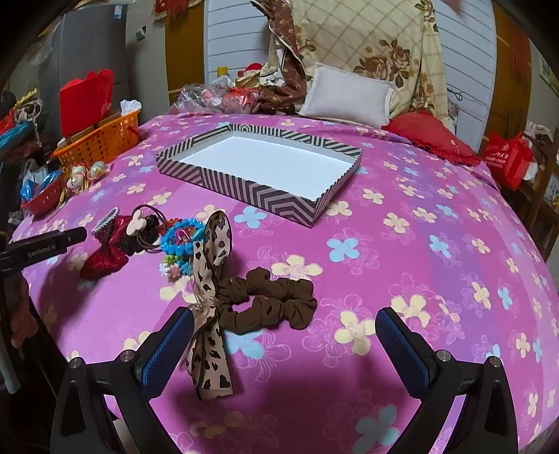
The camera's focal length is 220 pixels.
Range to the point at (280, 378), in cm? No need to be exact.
13cm

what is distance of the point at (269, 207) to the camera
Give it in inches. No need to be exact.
10in

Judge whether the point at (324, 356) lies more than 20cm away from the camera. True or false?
false

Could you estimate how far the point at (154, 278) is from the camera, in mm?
190mm

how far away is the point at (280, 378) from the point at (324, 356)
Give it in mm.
37mm

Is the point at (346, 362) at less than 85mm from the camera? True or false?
false

